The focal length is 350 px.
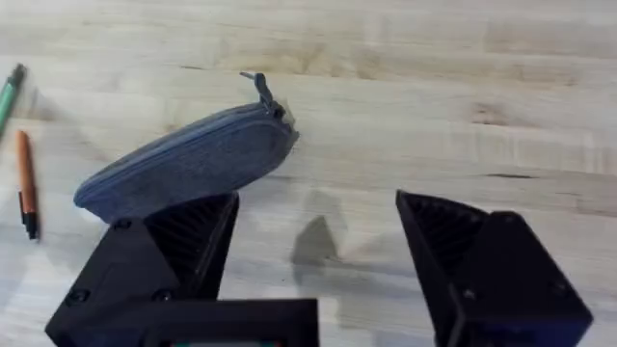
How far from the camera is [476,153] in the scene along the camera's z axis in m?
0.400

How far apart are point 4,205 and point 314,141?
401 millimetres

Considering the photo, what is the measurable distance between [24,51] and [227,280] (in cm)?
43.2

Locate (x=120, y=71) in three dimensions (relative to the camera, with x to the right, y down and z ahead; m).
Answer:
(-0.256, -0.129, 0.470)

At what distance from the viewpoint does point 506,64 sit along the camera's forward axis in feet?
1.374

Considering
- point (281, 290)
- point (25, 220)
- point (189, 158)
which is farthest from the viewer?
point (25, 220)

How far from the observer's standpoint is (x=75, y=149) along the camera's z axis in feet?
1.483

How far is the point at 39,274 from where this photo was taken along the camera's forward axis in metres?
0.422

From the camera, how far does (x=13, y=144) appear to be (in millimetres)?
463

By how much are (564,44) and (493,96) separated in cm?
10.8

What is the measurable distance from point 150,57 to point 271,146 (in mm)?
226

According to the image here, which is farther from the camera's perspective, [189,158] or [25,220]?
[25,220]

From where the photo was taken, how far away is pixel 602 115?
0.395 meters

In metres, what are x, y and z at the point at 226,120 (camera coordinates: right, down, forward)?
(-0.085, -0.047, 0.347)

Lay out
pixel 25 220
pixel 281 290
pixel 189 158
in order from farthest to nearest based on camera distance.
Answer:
pixel 25 220 > pixel 281 290 > pixel 189 158

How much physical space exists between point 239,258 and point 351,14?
0.333m

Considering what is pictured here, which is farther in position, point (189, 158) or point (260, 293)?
point (260, 293)

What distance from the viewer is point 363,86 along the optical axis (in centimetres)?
43.1

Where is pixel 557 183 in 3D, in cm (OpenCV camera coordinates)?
(26.7, 1.7, 38.5)

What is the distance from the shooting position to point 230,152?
0.370 m

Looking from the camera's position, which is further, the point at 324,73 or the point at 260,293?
the point at 324,73

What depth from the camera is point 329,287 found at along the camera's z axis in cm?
38.6

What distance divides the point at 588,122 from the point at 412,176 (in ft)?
0.674
